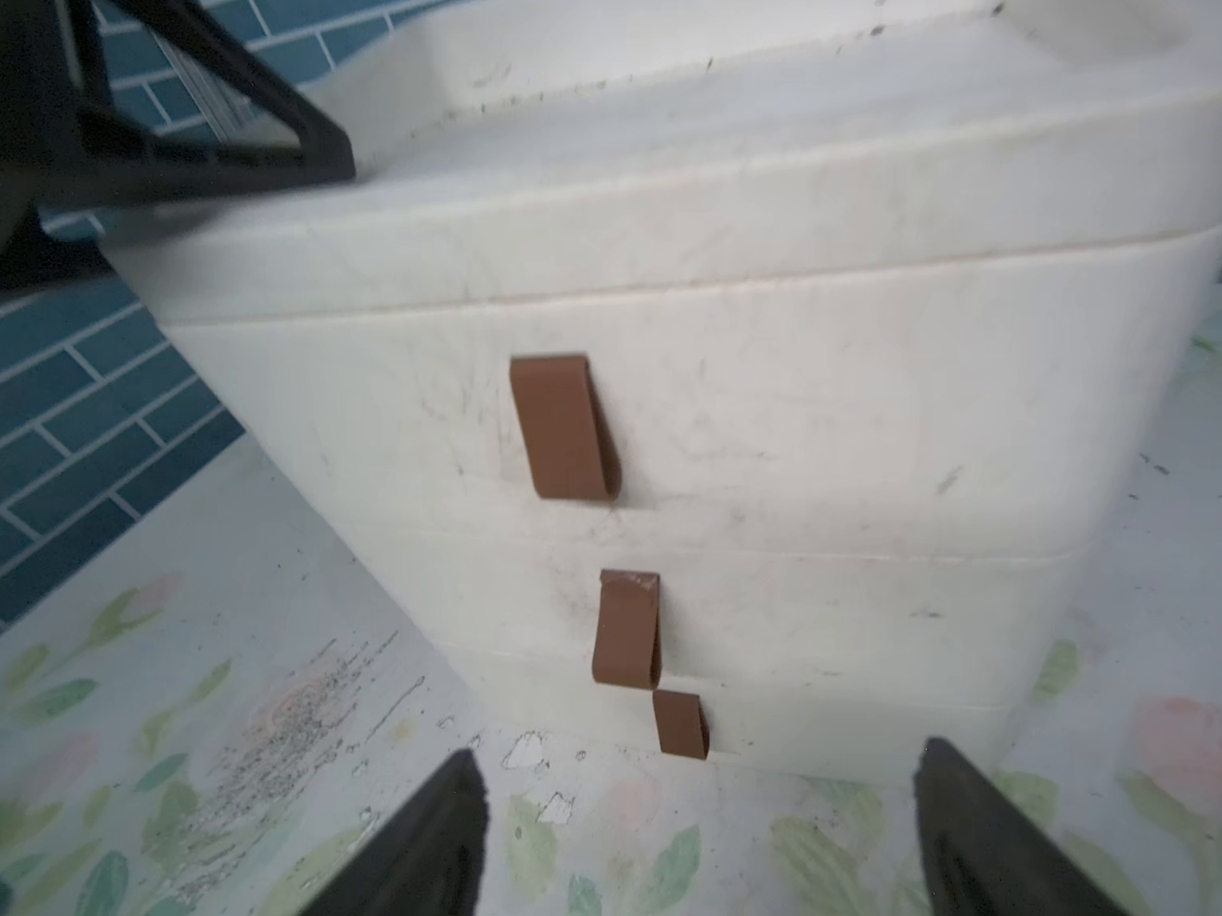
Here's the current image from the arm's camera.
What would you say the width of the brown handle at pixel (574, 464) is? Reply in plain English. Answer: It measures about 2.1 cm.
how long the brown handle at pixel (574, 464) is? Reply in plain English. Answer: I'd say 3.6 cm.
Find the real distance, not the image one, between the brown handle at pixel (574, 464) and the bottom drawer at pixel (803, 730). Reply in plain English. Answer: Somewhere around 15.8 cm.
